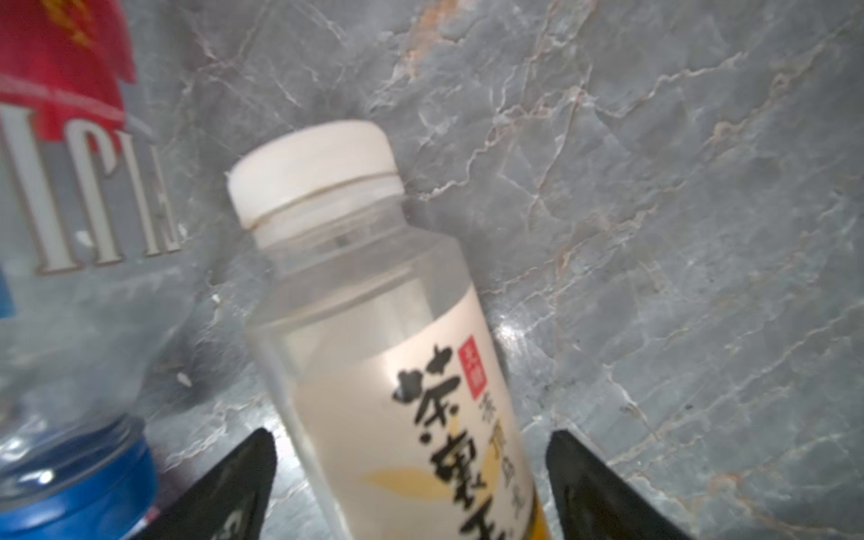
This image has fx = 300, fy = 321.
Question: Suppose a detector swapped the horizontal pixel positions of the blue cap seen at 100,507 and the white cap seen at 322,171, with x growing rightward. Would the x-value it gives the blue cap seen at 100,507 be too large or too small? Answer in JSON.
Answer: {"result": "too large"}

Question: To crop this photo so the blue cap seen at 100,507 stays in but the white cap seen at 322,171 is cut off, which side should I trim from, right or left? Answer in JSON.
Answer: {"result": "right"}

